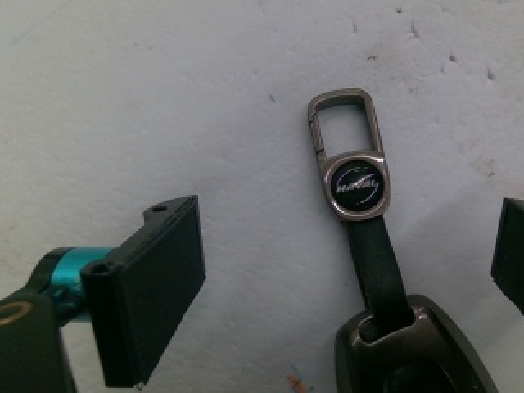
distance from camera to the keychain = 4 inches.
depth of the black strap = 4 inches.
